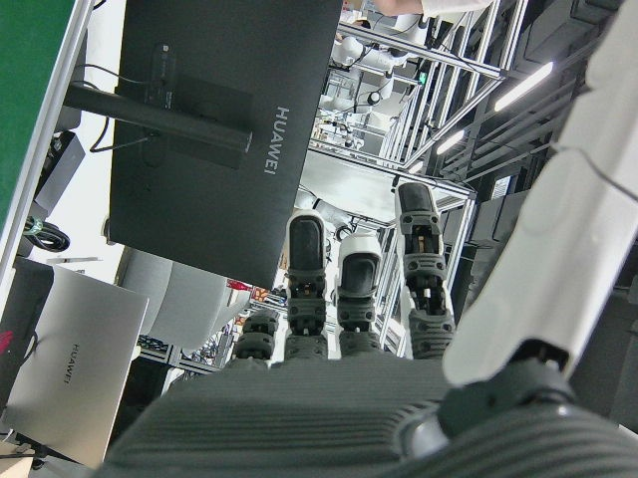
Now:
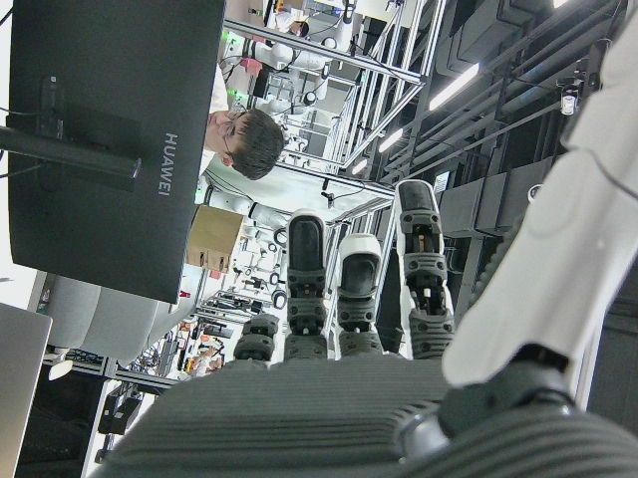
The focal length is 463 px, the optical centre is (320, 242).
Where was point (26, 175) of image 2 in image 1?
[131, 149]
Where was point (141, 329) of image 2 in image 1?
[205, 319]
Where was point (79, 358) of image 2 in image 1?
[145, 344]
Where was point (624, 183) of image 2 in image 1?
moved
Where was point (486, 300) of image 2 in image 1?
on the gripper
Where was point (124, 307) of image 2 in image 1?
[190, 296]
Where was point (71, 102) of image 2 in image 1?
[182, 72]
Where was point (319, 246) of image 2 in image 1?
moved
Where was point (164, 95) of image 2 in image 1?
[280, 65]
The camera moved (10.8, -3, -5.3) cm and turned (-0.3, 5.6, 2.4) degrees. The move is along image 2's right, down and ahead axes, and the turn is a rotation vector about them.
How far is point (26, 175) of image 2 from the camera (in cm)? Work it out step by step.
Same point in image 1: (131, 149)
Lens distortion: small
With the camera's turn undone = (131, 149) rotated by (0.3, -5.6, -2.4) degrees = (72, 151)
Parallax in x = 72 − 26 = 46 px
Pixels from centre = 72 − 320 = -248 px
Depth = (focal length × move right − pixels from centre × move ahead) ÷ parallax = (463 × 10.8 − (-248) × (-5.3)) ÷ 46 = (5000.4 − 1314.4) ÷ 46 = 3686 ÷ 46 = 80.1 cm
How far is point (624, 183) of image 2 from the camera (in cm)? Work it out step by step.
Same point in image 1: it moved, so can't triangulate
Depth by eye ≈ 8.8 cm
